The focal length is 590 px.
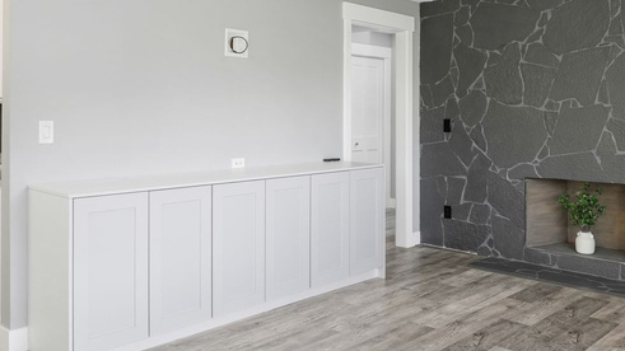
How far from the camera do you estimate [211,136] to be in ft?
13.5

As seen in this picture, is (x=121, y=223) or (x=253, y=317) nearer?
(x=121, y=223)

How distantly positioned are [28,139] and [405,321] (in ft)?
8.07

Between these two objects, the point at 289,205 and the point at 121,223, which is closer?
the point at 121,223

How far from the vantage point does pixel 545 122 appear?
497 cm

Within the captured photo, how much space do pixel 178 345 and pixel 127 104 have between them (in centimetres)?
145

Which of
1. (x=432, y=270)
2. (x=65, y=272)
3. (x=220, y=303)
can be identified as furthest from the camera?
(x=432, y=270)

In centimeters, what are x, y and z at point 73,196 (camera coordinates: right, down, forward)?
(-116, 9, 294)

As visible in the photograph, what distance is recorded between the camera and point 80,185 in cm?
332

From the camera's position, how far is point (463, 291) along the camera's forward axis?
438 centimetres

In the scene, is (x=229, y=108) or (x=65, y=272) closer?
(x=65, y=272)

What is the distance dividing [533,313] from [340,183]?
1569 mm

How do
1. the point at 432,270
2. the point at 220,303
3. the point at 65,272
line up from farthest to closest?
the point at 432,270, the point at 220,303, the point at 65,272

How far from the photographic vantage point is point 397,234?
19.6ft

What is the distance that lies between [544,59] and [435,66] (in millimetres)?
1115

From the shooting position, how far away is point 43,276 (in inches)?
126

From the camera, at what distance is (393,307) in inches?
159

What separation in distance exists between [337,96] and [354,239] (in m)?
1.29

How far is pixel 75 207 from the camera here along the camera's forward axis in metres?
2.99

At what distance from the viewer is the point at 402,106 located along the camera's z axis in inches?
227

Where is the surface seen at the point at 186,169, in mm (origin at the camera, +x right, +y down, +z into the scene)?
(-844, -52, 4009)

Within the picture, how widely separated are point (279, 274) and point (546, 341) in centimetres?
169

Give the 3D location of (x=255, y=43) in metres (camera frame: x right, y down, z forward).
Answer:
(-0.42, -0.99, 4.32)
